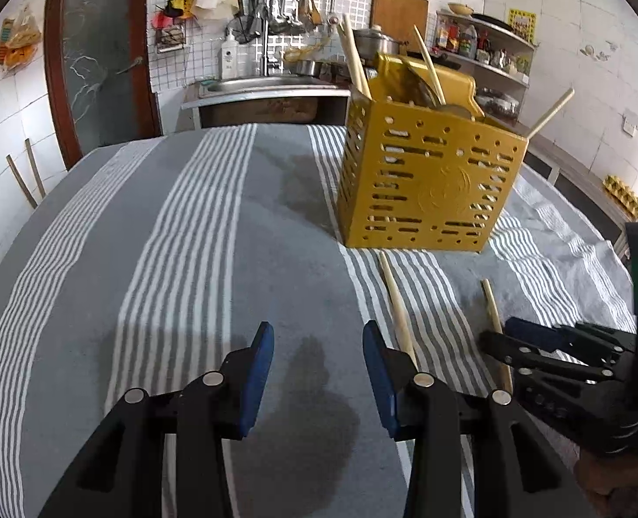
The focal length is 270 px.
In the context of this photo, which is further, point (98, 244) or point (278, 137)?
point (278, 137)

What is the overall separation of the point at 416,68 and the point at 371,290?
201 mm

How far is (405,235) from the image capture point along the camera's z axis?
0.23 meters

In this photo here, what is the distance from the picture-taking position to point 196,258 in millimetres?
204

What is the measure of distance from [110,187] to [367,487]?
41.3 cm

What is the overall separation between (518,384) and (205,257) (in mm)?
230

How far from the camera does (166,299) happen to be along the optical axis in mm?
172

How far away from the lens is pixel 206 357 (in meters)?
0.15

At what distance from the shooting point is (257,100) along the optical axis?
0.84 m

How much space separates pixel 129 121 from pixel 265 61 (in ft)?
2.55

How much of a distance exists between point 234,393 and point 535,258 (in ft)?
1.11

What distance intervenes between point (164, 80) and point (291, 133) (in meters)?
1.15

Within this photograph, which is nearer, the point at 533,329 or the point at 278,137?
the point at 533,329

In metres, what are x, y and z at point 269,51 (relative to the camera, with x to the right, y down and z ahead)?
(-0.242, -1.038, 1.037)

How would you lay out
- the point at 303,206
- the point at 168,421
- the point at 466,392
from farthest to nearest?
the point at 303,206 → the point at 466,392 → the point at 168,421

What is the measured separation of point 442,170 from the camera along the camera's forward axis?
184 millimetres

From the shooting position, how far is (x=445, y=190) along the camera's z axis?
197 mm

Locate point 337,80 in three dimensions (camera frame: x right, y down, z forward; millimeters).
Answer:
(86, -827, 1049)

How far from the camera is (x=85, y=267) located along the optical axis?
18.1 cm

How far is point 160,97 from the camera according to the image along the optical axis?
3.347 ft

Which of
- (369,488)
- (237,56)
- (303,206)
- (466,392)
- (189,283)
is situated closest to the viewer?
(369,488)

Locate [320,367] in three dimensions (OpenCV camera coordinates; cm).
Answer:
(0.1, 6.5, 15.3)

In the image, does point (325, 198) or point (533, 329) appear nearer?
point (533, 329)
